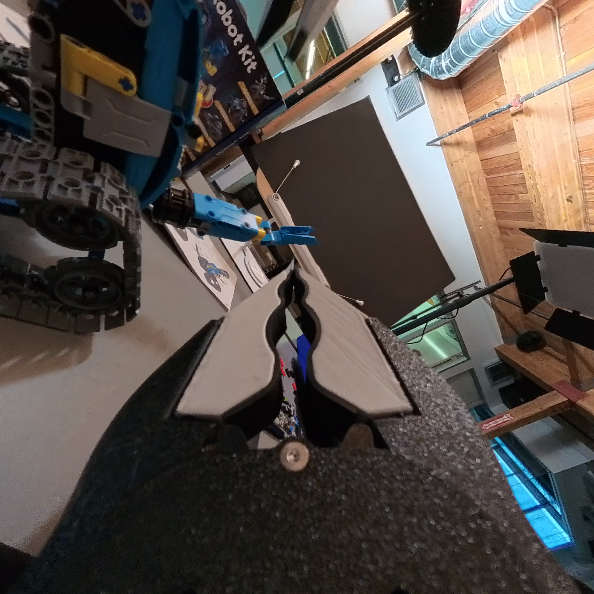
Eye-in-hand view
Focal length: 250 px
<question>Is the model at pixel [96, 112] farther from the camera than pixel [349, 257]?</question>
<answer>No.</answer>
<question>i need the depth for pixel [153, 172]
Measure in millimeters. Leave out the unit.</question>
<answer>145</answer>
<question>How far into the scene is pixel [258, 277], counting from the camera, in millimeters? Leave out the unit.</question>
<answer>563</answer>
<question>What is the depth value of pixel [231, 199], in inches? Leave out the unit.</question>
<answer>156.7</answer>
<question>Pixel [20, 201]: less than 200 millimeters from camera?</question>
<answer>Yes.</answer>
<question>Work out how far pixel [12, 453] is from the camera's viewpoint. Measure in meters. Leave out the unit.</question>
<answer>0.103</answer>
